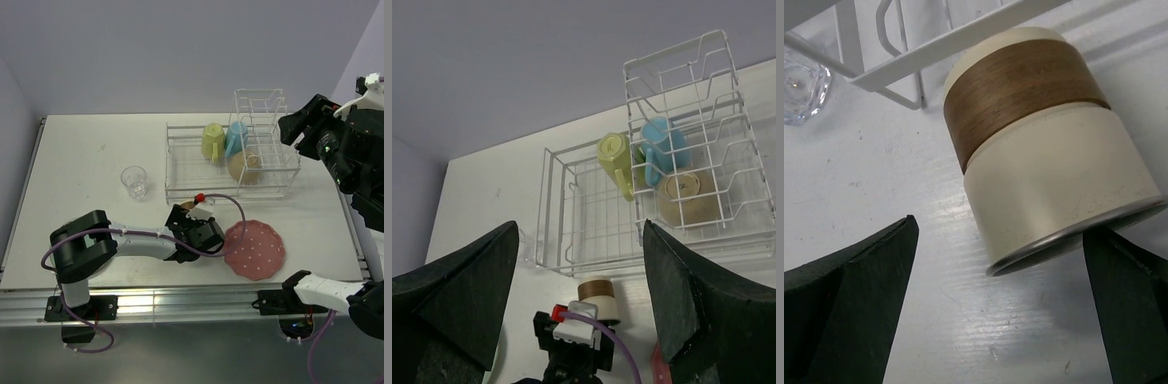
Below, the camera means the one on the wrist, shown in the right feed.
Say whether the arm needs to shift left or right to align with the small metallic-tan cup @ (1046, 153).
I'd say right.
